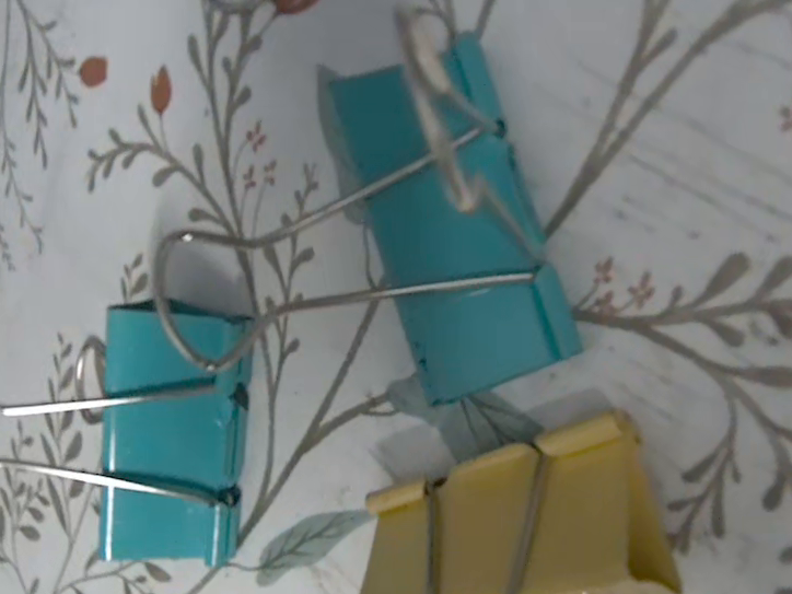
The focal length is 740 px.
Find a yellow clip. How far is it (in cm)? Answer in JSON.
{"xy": [602, 546], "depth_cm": 10.4}
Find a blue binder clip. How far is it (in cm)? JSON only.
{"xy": [172, 446], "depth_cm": 15.1}
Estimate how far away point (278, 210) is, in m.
0.15
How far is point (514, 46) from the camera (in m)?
0.12
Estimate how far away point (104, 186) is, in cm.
17.3
